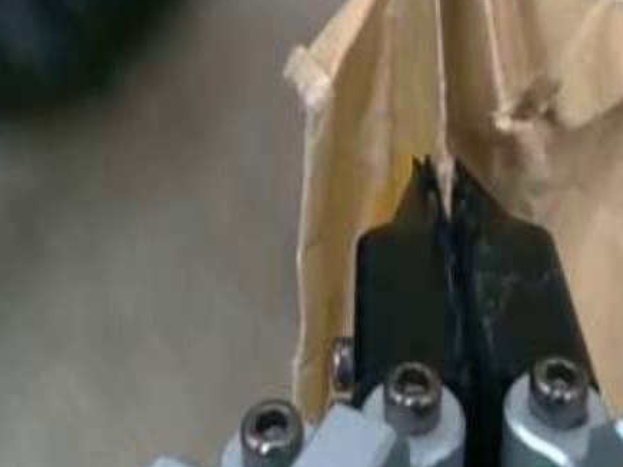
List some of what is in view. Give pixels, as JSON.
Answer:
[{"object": "tan paper scrap", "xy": [605, 170]}]

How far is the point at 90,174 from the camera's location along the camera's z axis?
0.519m

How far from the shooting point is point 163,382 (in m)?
0.448

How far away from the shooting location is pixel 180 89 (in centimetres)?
53.5

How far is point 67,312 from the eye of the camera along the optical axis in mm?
480

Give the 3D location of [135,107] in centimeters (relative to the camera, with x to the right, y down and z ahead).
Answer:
(-13.0, -7.1, 53.5)

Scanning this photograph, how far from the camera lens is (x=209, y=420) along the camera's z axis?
432 millimetres

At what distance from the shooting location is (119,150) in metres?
0.522

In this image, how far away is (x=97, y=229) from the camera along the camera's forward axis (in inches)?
19.68

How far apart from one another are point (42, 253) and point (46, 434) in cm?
10.1

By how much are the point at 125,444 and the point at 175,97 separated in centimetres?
19.8

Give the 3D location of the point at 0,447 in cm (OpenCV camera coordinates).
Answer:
(-19.0, 9.9, 45.1)

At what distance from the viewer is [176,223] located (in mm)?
491

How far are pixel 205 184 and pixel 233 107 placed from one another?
51mm
